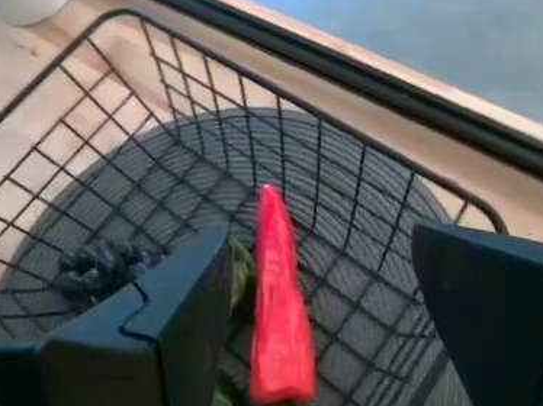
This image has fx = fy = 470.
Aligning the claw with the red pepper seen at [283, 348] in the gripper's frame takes 0.8 cm left and 15.2 cm down.
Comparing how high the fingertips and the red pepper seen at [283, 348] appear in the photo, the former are higher.
